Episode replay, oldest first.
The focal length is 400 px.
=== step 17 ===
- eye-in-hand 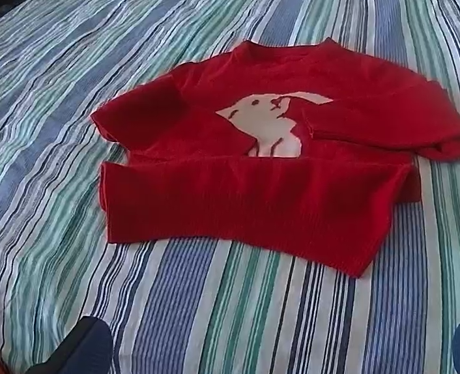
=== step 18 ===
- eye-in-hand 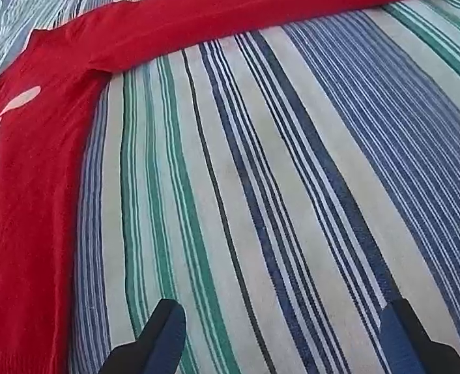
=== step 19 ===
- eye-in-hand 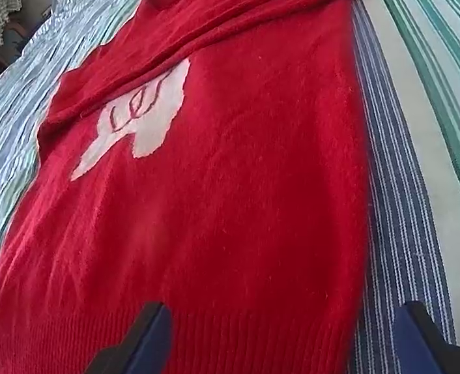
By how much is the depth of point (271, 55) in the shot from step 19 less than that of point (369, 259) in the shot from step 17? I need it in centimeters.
9.9 cm
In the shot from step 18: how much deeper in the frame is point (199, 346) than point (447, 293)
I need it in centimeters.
~3.7 cm
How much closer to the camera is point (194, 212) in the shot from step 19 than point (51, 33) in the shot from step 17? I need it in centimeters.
75.4 cm
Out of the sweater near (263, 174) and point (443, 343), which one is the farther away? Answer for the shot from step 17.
the sweater near (263, 174)
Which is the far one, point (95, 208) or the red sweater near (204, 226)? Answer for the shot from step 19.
point (95, 208)
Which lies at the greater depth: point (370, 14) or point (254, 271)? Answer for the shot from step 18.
point (370, 14)
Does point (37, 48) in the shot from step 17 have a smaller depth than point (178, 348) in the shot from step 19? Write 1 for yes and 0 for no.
0
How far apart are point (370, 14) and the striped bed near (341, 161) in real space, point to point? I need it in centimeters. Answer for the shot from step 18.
~11.9 cm
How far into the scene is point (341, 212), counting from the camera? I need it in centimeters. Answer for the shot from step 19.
~15.5 cm
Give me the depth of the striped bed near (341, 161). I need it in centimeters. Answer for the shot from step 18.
~18.4 cm
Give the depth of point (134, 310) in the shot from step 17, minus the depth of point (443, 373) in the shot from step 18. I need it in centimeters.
29.3 cm
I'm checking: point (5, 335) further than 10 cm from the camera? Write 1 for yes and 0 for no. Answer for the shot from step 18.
1
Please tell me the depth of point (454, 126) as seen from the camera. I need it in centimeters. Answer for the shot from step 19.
~15.2 cm
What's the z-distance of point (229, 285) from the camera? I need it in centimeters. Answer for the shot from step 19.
~16.4 cm
